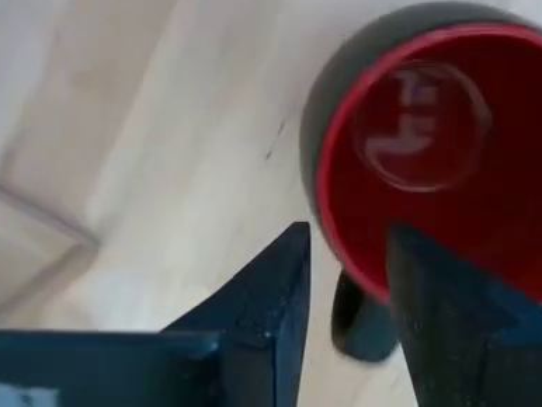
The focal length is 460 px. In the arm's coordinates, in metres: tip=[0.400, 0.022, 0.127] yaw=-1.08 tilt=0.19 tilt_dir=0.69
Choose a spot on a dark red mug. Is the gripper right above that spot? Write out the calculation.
Dark red mug: at (471, 145)
Where the gripper would land: (343, 214)
Offset right in the picture ≈ 0.062 m
Offset up in the picture ≈ 0.009 m
Picture right, in the arm's axes = (cos(yaw), sin(yaw)) = (cos(-1.08), sin(-1.08)) = (0.471, -0.882)
Picture up, in the arm's axes = (-sin(yaw), cos(yaw)) = (0.882, 0.471)
Move = offset right × picture right + offset up × picture up = 0.062 × (0.471, -0.882) + 0.009 × (0.882, 0.471) = (0.037, -0.050) m
New position = tip + move = (0.400, 0.022) + (0.037, -0.050) = (0.437, -0.028) m
Length of the move = √(0.037² + (-0.050)²) = 0.062 m
Lined up (within 0.02 m)? 0.062 ≥ 0.02, so no
